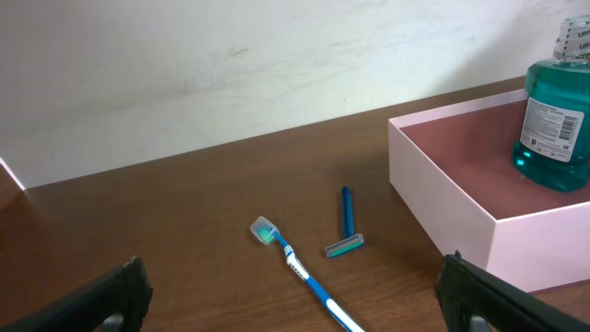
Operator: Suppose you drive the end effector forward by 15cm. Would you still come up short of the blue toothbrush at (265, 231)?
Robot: Yes
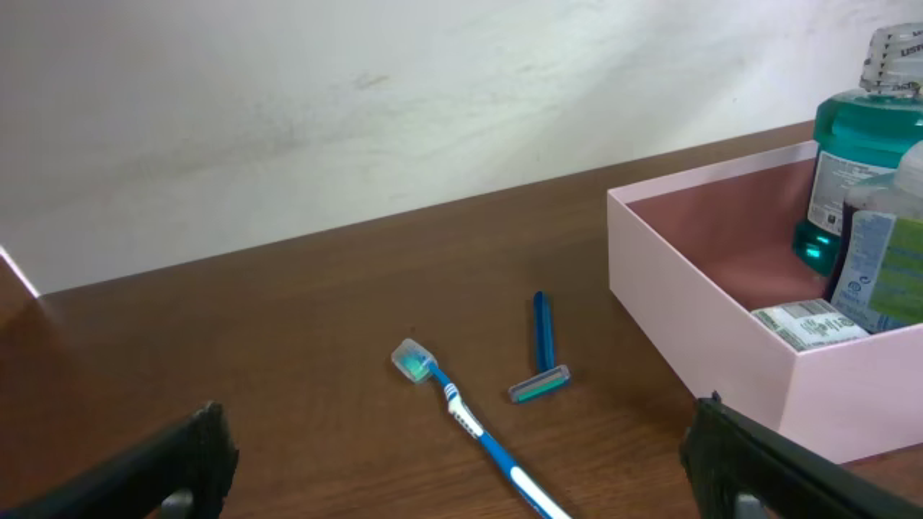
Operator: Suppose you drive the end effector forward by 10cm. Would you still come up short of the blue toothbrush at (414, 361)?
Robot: Yes
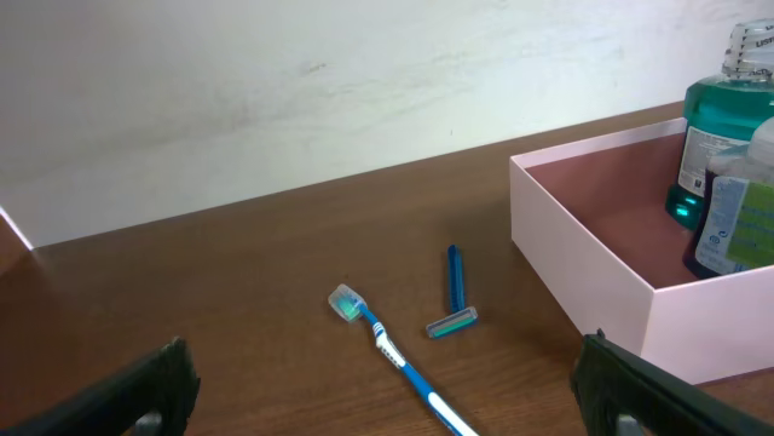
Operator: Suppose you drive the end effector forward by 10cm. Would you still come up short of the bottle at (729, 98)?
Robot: Yes
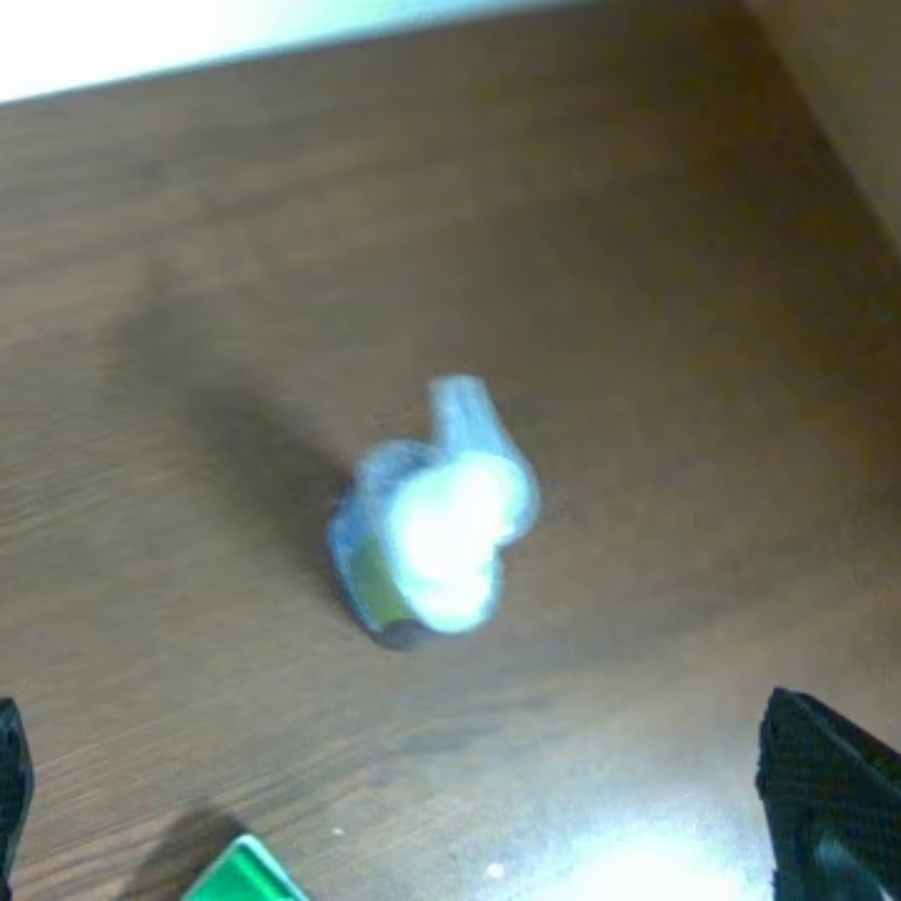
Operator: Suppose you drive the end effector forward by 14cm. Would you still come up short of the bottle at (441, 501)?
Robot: Yes
